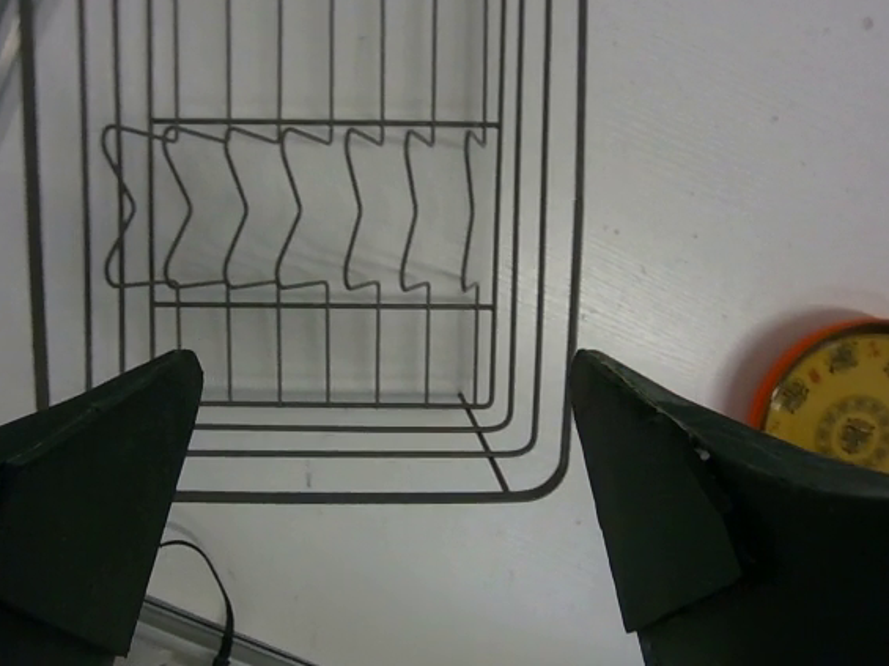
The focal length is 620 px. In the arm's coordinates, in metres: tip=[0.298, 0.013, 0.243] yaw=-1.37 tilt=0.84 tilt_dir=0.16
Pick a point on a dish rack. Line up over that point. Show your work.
Dish rack: pixel (307, 225)
Spot straight below the gripper: (382, 306)
Offset right in the image: about -0.047 m
Offset up in the image: about 0.050 m
Image right, in the arm's axes = (cos(yaw), sin(yaw)) = (cos(-1.37), sin(-1.37)) = (0.199, -0.980)
Image up, in the arm's axes = (-sin(yaw), cos(yaw)) = (0.980, 0.199)
Move = offset right * image right + offset up * image up = -0.047 * (0.199, -0.980) + 0.050 * (0.980, 0.199) = (0.040, 0.056) m
New position = tip + move = (0.298, 0.013) + (0.040, 0.056) = (0.338, 0.069) m
Length of the move = sqrt(0.040^2 + 0.056^2) = 0.069 m
Lined up already (within 0.02 m)? 0.069 >= 0.02, so no
